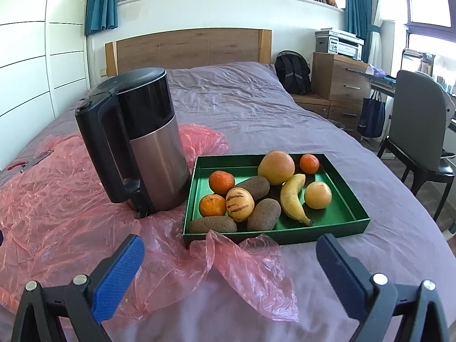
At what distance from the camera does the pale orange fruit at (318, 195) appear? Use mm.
336 millimeters
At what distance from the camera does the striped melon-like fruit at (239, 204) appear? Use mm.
305 millimeters
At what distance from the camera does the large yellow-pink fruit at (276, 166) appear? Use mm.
376 millimeters
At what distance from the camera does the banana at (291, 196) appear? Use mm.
339 millimeters
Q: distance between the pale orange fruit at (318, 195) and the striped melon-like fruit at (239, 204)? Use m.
0.14 meters
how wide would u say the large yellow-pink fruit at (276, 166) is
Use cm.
6 centimeters
